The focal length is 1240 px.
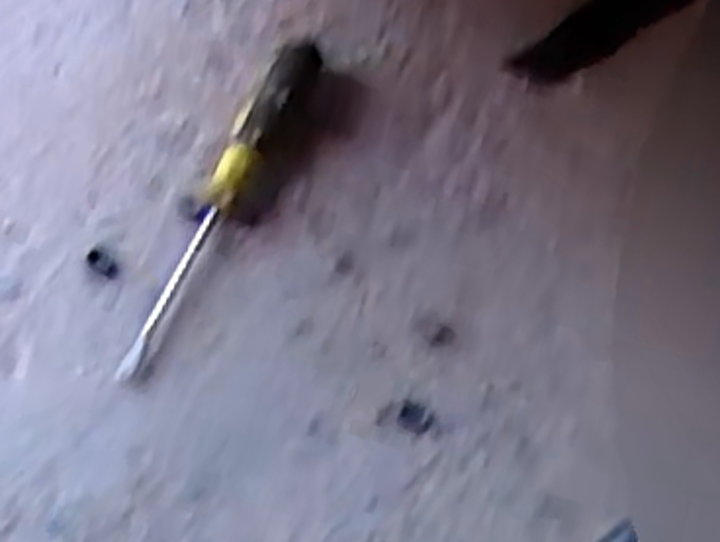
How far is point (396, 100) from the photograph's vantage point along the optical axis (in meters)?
0.65

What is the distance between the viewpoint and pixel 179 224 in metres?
0.61

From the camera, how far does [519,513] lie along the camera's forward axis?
1.897ft

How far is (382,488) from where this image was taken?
0.58m

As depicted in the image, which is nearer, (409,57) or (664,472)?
(664,472)

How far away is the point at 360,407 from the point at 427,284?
0.233 ft

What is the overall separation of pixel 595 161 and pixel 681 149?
4.2 centimetres

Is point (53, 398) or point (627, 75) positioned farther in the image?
point (627, 75)

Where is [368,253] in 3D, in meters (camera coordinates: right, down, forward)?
(0.004, -0.009, 0.615)

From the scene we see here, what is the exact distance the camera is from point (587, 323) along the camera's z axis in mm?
610

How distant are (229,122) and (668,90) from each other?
0.730ft

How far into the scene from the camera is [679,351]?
1.984 ft

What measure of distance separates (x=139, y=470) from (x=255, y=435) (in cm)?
5.7

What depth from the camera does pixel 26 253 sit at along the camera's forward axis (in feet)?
1.99

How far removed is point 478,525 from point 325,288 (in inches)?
5.29

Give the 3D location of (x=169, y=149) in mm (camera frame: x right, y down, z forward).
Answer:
(-98, -62, 629)

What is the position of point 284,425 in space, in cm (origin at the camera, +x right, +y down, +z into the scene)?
(-3.6, 7.4, 58.6)

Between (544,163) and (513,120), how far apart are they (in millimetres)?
28

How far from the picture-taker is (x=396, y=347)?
23.67 inches

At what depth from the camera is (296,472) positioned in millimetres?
579

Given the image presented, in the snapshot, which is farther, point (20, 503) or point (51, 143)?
point (51, 143)
